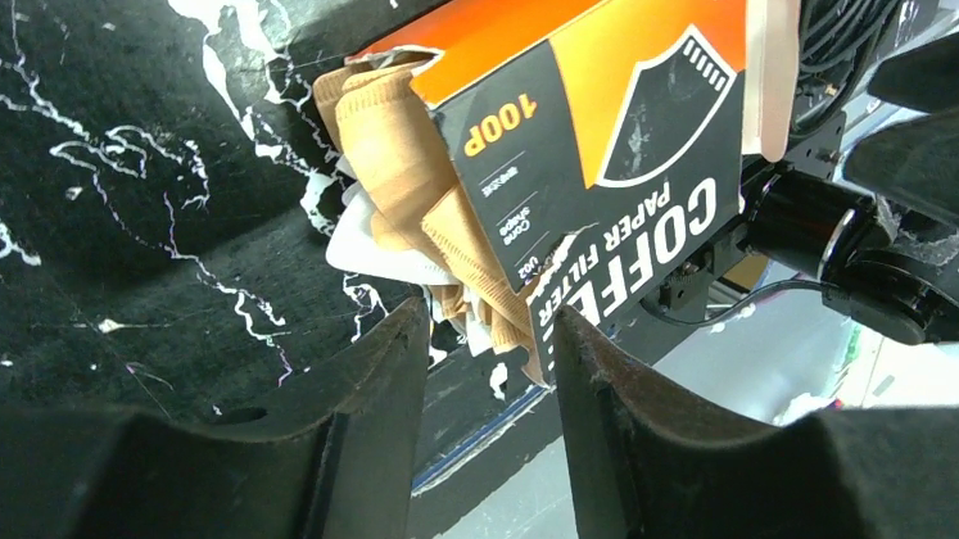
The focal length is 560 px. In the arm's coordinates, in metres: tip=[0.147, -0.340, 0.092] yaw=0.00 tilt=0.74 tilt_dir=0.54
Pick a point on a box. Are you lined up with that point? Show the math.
Box: at (580, 84)
Where the gripper would land, going straight down: (402, 245)
Offset right in the image ≈ 0.050 m
Offset up in the image ≈ 0.049 m
Image right, in the arm's axes = (cos(yaw), sin(yaw)) = (cos(0.00), sin(0.00)) = (1.000, 0.000)
Image up, in the arm's axes = (-sin(yaw), cos(yaw)) = (0.000, 1.000)
Move = offset right · image right + offset up · image up = 0.050 · (1.000, 0.000) + 0.049 · (0.000, 1.000) = (0.050, 0.049) m
Goal = tip + move = (0.147, -0.340) + (0.050, 0.049) = (0.197, -0.291) m
Distance to move = √(0.050² + 0.049²) = 0.070 m
Lined up (within 0.02 m)? 0.070 ≥ 0.02, so no
